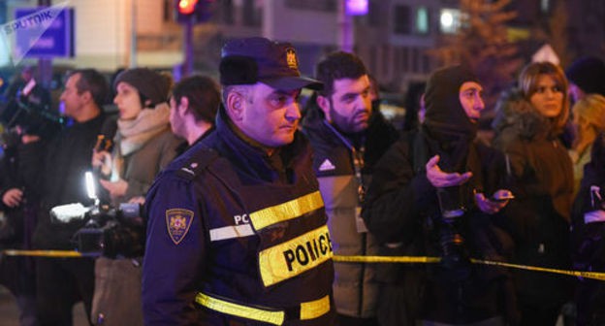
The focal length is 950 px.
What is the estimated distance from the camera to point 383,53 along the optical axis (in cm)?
5306

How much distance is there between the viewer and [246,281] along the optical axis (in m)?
3.38

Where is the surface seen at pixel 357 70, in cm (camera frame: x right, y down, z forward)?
(31, -53, 540)

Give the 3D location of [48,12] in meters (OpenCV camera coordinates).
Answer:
(-1.41, -0.84, 5.29)

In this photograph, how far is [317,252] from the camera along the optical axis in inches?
141

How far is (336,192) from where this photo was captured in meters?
5.24

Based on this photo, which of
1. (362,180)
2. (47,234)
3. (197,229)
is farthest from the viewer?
(47,234)

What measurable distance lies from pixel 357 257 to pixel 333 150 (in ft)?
1.99

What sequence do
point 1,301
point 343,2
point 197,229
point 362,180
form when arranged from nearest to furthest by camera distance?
point 197,229, point 362,180, point 1,301, point 343,2

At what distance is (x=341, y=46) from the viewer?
15.1 metres

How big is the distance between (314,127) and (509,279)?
137 centimetres

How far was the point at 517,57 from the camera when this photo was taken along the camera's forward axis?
57625mm

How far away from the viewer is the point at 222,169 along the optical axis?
3416mm

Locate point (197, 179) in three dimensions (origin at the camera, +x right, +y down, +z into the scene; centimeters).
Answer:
(-37, 6, 337)

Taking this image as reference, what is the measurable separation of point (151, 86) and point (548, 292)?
295 cm

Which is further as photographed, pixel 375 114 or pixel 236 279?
pixel 375 114

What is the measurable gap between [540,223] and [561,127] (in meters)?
1.11

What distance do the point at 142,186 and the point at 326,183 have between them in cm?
148

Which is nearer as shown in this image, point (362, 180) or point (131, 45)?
point (362, 180)

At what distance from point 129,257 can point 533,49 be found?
56.1 metres

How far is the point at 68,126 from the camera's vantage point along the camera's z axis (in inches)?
281

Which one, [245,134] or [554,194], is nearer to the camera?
[245,134]

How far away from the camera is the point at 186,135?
5.72m
